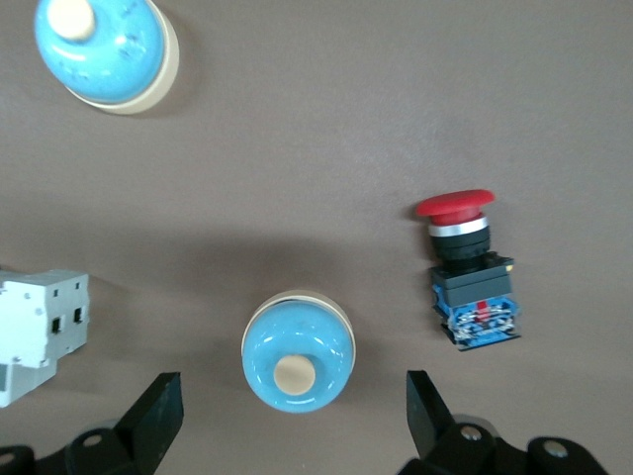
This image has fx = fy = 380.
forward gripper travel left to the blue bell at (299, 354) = 0.9 inches
